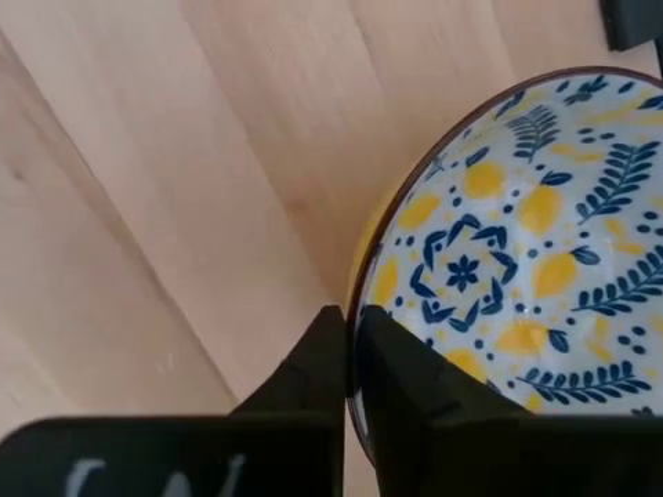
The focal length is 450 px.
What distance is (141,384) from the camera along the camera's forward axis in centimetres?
14.4

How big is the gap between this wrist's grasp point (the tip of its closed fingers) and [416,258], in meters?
0.04

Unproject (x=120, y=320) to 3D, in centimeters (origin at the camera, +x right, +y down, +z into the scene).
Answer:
(-6.7, 2.3, 13.8)

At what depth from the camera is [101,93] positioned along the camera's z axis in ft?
0.41

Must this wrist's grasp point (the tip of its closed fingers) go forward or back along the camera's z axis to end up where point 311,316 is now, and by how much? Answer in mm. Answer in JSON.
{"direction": "forward", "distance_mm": 40}

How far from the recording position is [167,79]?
12.8 centimetres

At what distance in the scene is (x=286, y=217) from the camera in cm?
14.2

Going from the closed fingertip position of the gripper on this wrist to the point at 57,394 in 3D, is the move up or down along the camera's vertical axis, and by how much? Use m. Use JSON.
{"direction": "down", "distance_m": 0.027}

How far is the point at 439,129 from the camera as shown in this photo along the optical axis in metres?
0.15

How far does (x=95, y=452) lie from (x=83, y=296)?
11.7 centimetres

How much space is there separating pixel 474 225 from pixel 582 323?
1.83 inches

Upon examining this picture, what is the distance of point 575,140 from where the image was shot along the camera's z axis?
121 mm

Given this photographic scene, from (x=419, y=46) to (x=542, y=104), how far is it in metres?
0.05

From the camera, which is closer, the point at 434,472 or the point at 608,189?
the point at 434,472

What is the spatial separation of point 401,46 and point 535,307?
0.311ft

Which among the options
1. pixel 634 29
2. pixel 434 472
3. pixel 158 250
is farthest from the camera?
pixel 634 29

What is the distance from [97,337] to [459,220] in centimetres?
12.0

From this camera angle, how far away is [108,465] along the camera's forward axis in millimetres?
33

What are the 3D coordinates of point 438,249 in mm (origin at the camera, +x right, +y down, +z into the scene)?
(33, 0, 142)

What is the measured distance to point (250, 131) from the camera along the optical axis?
135 mm

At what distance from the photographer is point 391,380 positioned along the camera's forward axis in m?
0.07

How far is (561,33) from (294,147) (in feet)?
0.33

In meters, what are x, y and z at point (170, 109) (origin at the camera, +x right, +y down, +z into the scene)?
(-0.047, -0.041, 0.129)

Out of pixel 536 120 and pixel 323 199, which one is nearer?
pixel 536 120

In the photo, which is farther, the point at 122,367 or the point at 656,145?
the point at 122,367

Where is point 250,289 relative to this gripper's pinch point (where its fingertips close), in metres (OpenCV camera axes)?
(-0.032, -0.007, 0.034)

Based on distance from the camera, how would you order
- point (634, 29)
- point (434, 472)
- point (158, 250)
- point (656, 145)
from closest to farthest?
point (434, 472) → point (656, 145) → point (158, 250) → point (634, 29)
